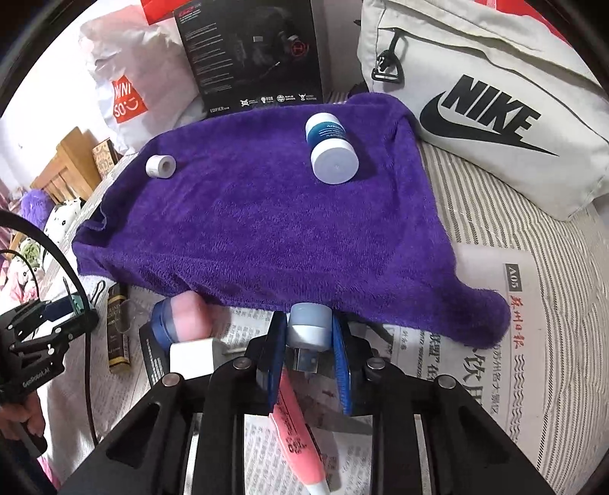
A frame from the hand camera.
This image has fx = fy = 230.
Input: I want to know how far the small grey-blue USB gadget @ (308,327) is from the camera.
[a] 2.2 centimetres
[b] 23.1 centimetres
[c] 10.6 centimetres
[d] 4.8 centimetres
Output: [c]
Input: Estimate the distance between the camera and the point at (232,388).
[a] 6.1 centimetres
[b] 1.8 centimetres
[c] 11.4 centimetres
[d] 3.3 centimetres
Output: [a]
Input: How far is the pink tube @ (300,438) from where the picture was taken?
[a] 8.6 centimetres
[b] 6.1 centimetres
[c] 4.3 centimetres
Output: [a]
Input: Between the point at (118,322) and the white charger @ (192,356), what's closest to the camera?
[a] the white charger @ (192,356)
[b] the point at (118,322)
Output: [a]
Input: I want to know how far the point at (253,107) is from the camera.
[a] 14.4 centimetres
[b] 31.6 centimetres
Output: [b]
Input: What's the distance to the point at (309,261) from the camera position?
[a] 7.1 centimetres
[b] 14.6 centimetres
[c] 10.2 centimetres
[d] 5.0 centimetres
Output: [b]
